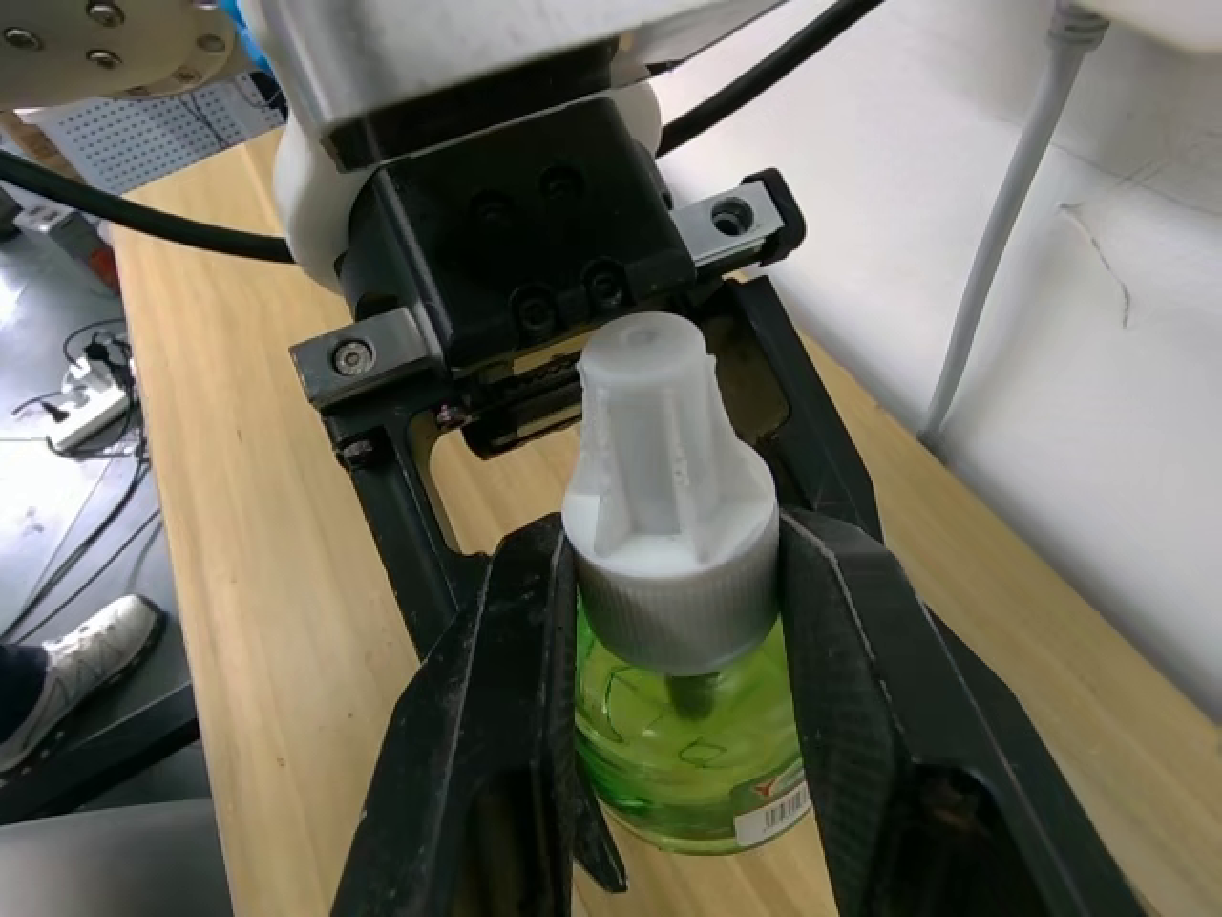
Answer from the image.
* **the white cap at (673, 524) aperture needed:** 2.5 cm
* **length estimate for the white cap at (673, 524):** 4.3 cm
